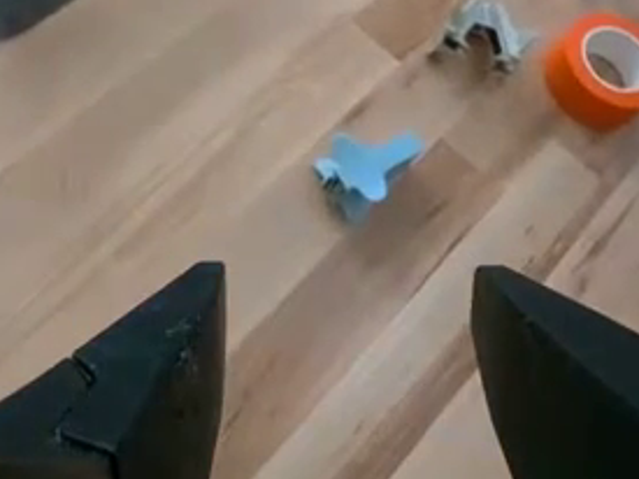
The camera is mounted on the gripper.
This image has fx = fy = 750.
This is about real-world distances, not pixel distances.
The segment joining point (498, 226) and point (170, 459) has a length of 341 millimetres.
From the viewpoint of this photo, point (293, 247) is 367 millimetres away.
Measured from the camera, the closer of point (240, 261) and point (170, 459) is point (170, 459).
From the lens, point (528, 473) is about 92 millimetres away.
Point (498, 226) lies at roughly 398 millimetres from the camera.
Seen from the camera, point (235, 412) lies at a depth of 336 millimetres.
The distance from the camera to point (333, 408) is 347 millimetres.
